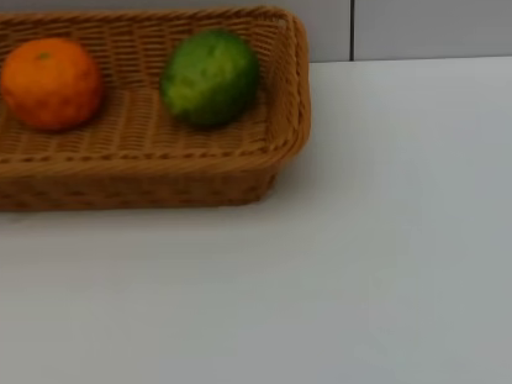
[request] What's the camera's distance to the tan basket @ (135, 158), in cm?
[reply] Looks like 49.2 cm.
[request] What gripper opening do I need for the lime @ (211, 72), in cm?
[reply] Just about 7.0 cm.
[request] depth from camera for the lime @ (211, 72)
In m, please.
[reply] Estimated at 0.559 m.
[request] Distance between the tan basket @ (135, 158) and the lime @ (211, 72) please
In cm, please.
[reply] Just about 10.8 cm.
